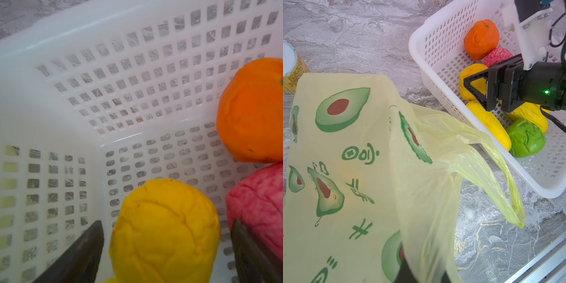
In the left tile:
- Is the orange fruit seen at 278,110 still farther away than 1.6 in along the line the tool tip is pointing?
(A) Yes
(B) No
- B
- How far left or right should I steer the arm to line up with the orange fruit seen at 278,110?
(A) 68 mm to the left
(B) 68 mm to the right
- B
